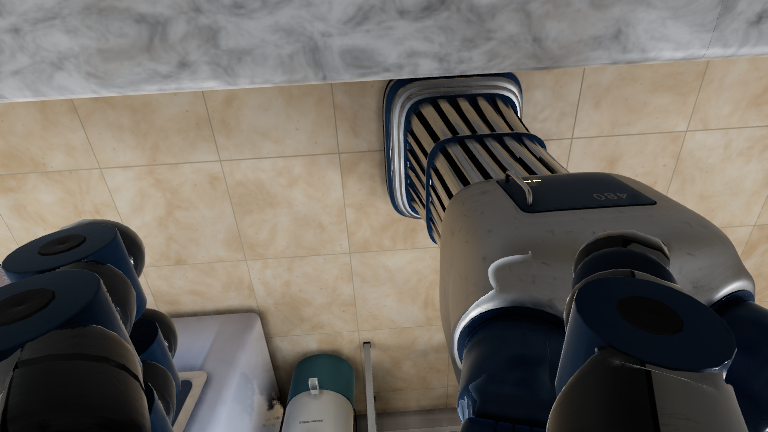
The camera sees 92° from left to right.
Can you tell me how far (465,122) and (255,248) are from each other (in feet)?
3.445

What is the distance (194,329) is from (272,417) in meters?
0.600

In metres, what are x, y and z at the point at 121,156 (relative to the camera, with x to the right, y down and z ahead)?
(-0.992, -0.225, 1.418)

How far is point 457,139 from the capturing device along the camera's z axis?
0.914 m

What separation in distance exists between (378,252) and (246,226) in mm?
572

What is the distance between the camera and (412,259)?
1688 millimetres

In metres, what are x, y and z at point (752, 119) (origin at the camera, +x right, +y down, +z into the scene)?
(1.444, -0.378, 1.470)

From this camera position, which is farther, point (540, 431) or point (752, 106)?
point (752, 106)

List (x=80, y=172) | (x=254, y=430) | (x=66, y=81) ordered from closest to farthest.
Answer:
(x=66, y=81), (x=80, y=172), (x=254, y=430)

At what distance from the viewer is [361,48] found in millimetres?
439

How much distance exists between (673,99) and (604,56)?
1.293 meters

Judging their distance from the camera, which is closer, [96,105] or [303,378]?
[96,105]

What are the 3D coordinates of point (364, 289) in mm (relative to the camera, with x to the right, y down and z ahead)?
(-91, 343, 1751)

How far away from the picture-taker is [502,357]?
0.392 m

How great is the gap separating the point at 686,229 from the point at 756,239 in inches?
73.24

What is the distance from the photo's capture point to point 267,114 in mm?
1374

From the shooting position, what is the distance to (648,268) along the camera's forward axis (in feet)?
0.296

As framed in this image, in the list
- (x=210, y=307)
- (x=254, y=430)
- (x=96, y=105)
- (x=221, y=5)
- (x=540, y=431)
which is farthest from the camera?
(x=210, y=307)

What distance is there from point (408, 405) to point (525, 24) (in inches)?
84.09

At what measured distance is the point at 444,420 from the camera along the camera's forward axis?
6.851 feet

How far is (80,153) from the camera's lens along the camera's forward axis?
140.6 centimetres

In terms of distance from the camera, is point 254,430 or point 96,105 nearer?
point 96,105

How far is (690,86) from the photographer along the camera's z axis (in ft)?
4.597
